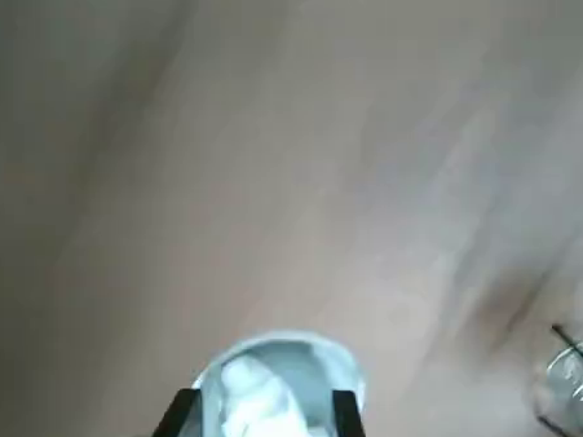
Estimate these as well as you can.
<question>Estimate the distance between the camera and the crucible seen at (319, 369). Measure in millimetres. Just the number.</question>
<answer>158</answer>
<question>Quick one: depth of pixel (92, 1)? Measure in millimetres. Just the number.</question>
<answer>267</answer>
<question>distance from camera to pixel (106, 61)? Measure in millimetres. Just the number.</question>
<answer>279</answer>
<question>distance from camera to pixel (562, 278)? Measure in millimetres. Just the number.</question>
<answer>421</answer>
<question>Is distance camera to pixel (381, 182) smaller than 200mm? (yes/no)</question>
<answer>no</answer>
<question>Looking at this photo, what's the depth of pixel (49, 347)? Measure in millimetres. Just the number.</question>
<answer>330</answer>
